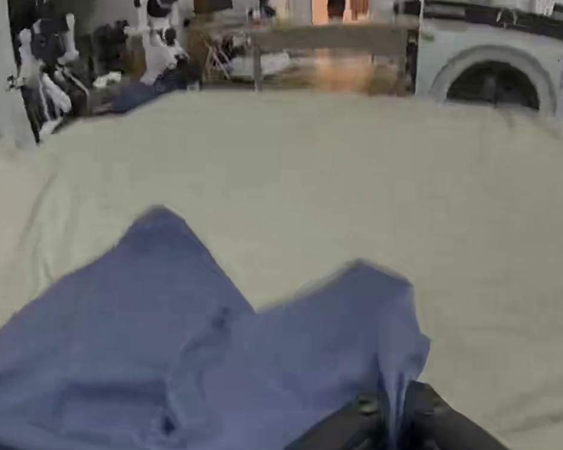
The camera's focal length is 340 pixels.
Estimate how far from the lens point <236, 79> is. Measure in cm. About 396.2 cm.
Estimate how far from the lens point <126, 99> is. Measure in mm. About 1011 mm.
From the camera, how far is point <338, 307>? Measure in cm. About 21.0 cm.
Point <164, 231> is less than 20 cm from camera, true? Nope.
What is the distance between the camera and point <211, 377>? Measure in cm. About 18.5 cm.
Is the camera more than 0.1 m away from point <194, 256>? Yep.
